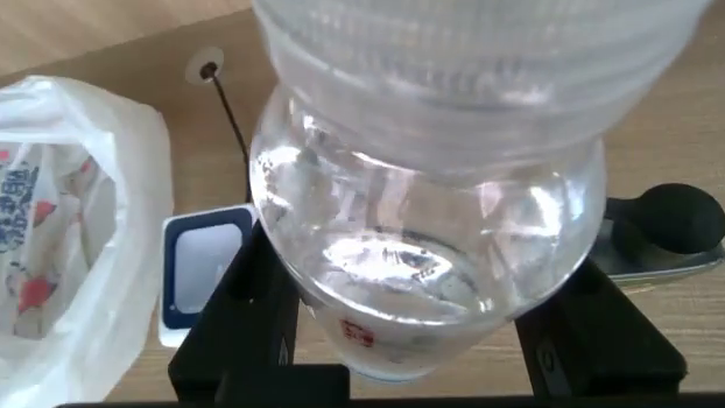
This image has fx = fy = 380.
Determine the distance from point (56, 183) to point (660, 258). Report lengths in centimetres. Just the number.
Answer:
55.7
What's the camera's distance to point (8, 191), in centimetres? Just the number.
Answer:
40.5
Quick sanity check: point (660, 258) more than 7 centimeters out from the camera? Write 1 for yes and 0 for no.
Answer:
1
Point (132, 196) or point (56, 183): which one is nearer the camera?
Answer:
point (132, 196)
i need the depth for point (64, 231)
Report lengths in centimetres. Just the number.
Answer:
42.3
